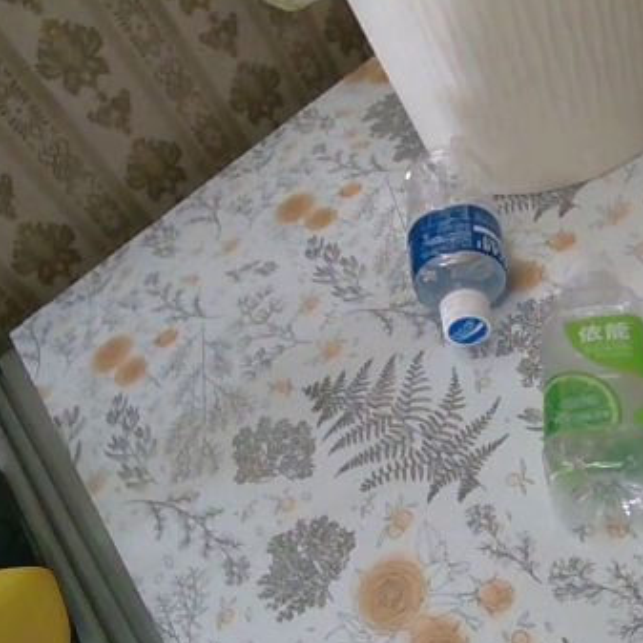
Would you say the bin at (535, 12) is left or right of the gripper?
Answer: right
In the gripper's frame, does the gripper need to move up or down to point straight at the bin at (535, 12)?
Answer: up
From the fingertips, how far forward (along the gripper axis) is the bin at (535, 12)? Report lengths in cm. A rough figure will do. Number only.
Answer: 42
